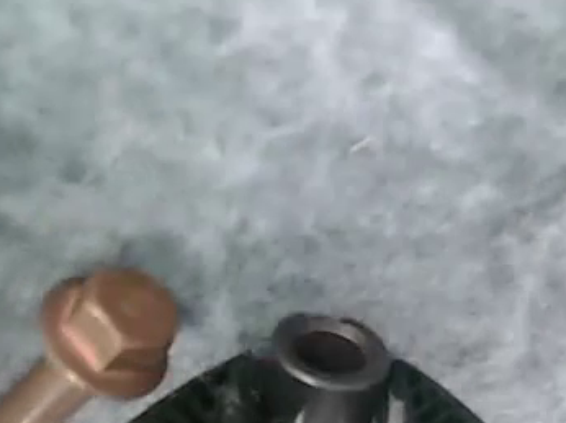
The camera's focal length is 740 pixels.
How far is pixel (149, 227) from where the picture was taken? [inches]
4.2 in
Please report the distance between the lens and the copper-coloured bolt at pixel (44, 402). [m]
0.115 m
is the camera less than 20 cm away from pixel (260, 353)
yes
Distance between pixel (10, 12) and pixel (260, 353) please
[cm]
5.7 cm
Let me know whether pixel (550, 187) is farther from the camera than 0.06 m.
yes
